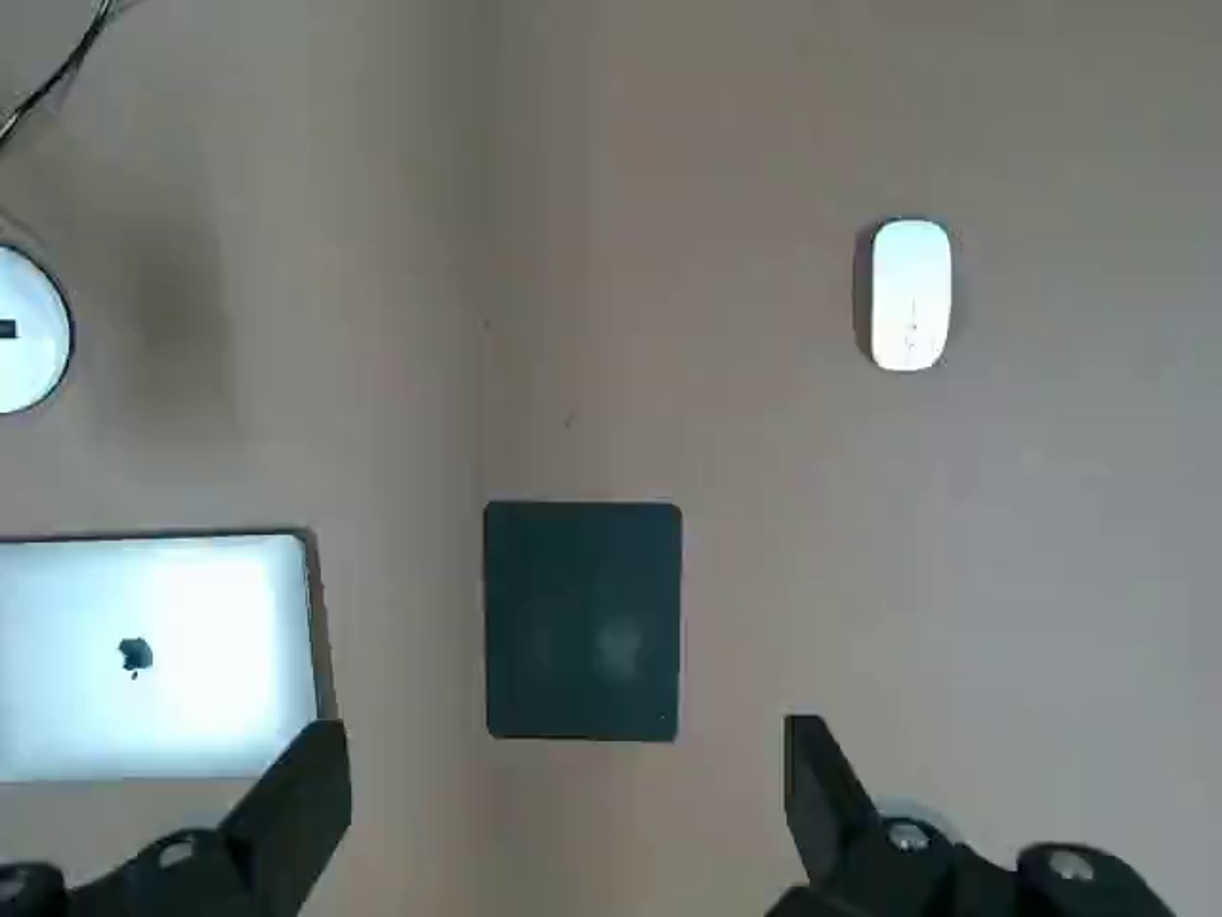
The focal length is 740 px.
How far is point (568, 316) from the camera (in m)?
0.589
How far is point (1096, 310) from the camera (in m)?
0.572
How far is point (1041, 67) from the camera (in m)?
0.549
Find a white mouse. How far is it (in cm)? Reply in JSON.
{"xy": [909, 253], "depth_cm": 55.3}
